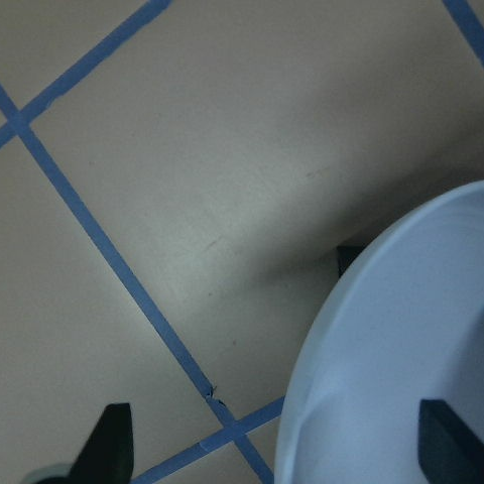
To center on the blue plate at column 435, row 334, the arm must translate right.
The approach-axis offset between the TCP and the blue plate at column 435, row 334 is 65 millimeters.
